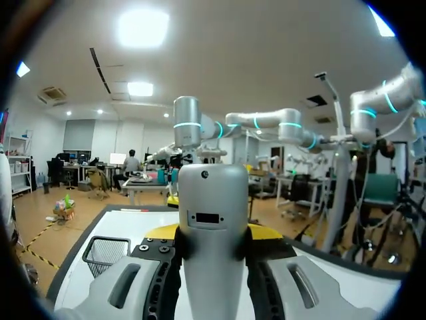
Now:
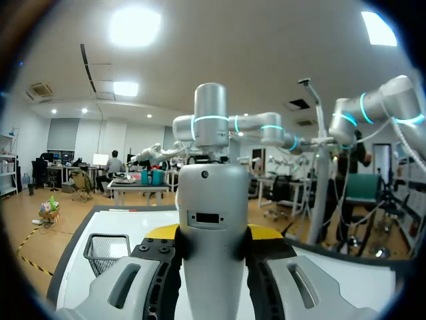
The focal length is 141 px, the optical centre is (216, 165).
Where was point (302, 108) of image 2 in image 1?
[320, 104]
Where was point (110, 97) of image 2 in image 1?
[125, 97]
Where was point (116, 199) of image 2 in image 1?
[131, 197]
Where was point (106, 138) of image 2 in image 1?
[123, 138]
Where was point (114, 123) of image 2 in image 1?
[130, 123]
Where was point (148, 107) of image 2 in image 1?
[164, 107]
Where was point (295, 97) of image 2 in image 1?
[312, 93]
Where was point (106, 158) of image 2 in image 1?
[123, 157]
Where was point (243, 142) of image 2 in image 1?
[262, 140]
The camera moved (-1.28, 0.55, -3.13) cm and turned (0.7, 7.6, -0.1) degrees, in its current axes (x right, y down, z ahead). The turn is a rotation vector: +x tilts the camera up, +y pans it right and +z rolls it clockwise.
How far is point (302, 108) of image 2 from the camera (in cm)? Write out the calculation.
Match in image 1: (320, 104)
Lens distortion: too large to triangulate
Estimated depth ≈ 290.8 cm
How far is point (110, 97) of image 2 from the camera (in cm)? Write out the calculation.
Match in image 1: (125, 97)
Lens distortion: too large to triangulate
Estimated depth ≈ 256.0 cm
